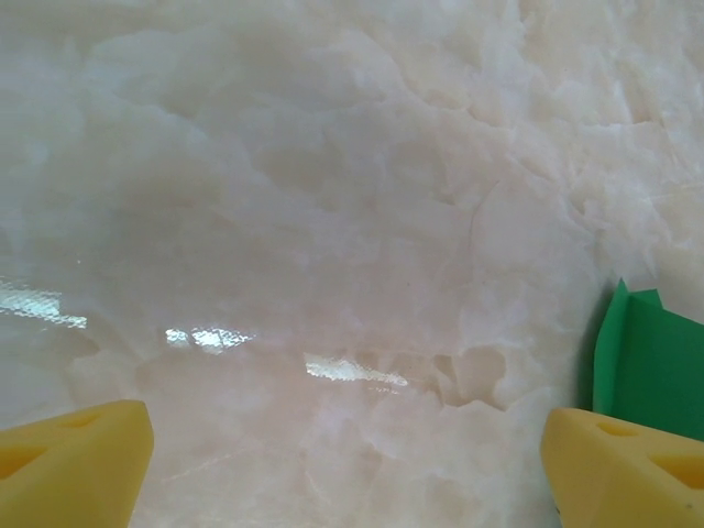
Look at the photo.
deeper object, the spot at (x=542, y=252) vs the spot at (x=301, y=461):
spot at (x=542, y=252)
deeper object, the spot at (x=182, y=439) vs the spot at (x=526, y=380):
spot at (x=526, y=380)
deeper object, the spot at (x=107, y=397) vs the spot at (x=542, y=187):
spot at (x=542, y=187)
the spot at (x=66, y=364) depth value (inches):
4.8
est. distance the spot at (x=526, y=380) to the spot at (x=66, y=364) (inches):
7.2
